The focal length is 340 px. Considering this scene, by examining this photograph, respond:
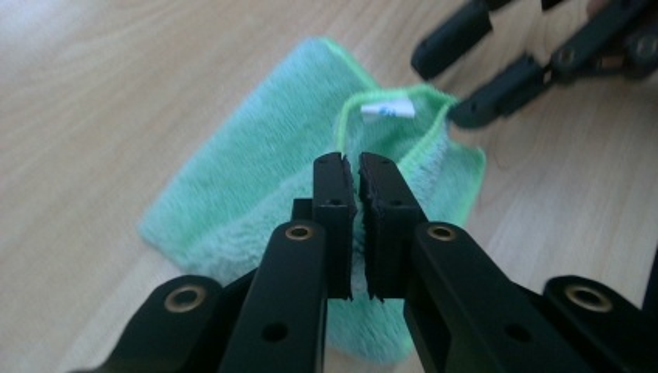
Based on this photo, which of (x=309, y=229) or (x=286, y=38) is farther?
(x=286, y=38)

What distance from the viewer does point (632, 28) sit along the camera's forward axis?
0.125 metres

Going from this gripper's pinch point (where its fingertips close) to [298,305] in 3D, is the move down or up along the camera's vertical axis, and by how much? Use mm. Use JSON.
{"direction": "down", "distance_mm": 25}

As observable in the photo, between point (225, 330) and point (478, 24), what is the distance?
170mm

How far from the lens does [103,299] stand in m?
0.147

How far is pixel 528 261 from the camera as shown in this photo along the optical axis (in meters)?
0.180

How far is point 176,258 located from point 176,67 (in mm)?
106

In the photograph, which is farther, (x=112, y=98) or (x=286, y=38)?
(x=286, y=38)

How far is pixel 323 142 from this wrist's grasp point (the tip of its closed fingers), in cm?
6.3

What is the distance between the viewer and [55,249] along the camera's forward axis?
0.150m

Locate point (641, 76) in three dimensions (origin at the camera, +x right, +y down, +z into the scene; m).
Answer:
(0.119, -0.042, 0.127)

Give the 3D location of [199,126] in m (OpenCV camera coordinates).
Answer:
(-0.068, -0.032, 0.177)

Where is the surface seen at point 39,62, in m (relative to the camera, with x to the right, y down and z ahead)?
(-0.152, -0.065, 0.175)

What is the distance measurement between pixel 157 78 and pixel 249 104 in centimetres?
5.9

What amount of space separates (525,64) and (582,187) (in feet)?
0.339

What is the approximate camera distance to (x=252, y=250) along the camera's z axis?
0.444 feet

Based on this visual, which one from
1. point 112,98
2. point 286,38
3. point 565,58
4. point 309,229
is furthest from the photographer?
point 286,38

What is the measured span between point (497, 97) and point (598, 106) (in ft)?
0.420

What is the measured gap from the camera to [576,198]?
0.641 feet

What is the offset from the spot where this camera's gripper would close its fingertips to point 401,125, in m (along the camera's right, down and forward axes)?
(0.030, -0.025, 0.054)

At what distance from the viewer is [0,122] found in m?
0.164

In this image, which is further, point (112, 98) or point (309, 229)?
point (112, 98)

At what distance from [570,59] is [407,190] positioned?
97mm

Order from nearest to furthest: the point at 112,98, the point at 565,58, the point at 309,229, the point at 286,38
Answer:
the point at 309,229
the point at 565,58
the point at 112,98
the point at 286,38

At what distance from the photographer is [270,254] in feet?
0.230

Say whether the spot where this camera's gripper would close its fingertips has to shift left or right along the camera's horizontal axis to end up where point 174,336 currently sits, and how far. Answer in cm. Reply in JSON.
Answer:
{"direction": "left", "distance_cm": 2.9}

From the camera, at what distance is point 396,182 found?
0.313 feet
